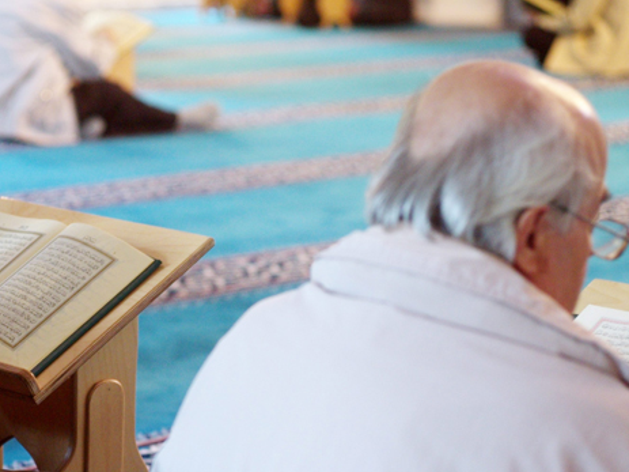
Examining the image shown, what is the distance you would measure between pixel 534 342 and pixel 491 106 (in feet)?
0.61

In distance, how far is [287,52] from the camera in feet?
34.1

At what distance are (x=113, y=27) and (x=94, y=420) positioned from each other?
5759mm

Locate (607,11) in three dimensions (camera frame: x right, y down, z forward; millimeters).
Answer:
(1913, -1466, 9169)

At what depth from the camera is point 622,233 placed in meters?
1.29

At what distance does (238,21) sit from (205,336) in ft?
32.7

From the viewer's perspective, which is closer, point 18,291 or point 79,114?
point 18,291

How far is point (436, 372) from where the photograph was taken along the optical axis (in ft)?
3.35

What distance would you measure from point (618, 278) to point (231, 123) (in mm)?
3309

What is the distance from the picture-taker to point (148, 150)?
640 centimetres

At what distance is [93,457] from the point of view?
1971 mm

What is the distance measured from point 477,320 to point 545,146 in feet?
0.49

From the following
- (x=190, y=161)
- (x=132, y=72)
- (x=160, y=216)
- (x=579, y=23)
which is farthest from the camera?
(x=579, y=23)

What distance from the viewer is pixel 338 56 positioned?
10.1 metres

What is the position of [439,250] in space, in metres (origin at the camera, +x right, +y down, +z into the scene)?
(0.10, 0.01, 1.07)

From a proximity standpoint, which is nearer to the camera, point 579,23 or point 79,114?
point 79,114

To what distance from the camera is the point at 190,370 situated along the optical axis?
331 cm

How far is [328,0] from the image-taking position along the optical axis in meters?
12.5

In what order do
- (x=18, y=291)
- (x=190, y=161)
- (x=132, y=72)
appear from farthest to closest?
1. (x=132, y=72)
2. (x=190, y=161)
3. (x=18, y=291)

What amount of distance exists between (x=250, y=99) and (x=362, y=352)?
22.8ft

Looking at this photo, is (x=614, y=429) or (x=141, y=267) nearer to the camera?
(x=614, y=429)

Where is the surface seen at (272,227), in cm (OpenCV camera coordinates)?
(-15, -3, 484)

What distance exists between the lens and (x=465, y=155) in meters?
1.08
